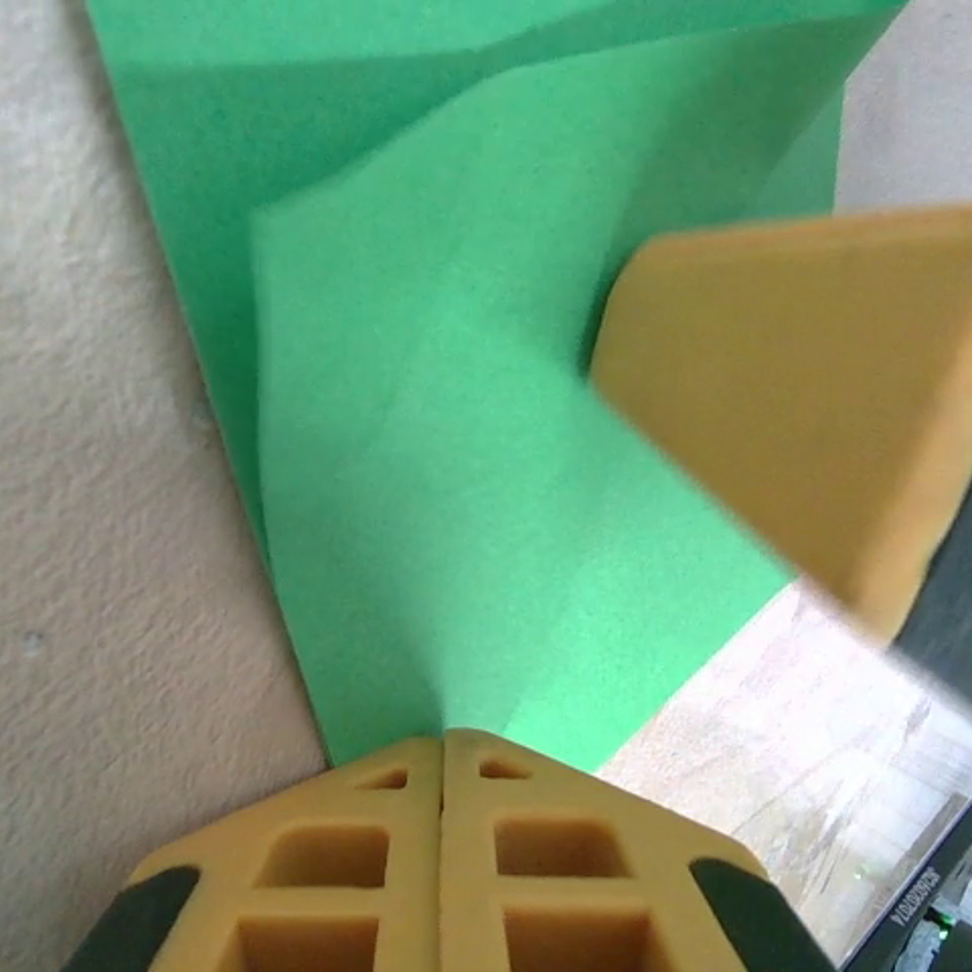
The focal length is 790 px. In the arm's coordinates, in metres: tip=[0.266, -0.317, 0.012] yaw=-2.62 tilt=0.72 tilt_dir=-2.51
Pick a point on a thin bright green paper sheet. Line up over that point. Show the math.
Thin bright green paper sheet: pixel (403, 193)
Where the gripper would land: (433, 767)
Error right in the picture ≈ -0.007 m
Error up in the picture ≈ 0.065 m
Picture right, in the arm's axes = (cos(yaw), sin(yaw)) = (cos(-2.62), sin(-2.62)) = (-0.867, -0.498)
Picture up, in the arm's axes = (-sin(yaw), cos(yaw)) = (0.498, -0.867)
Move = error right * picture right + error up * picture up = -0.007 * (-0.867, -0.498) + 0.065 * (0.498, -0.867) = (0.038, -0.053) m
New position = tip + move = (0.266, -0.317) + (0.038, -0.053) = (0.304, -0.370) m
Length of the move = sqrt(0.038^2 + (-0.053)^2) = 0.065 m
Lined up before moving (within 0.02 m)? 0.065 >= 0.02, so no
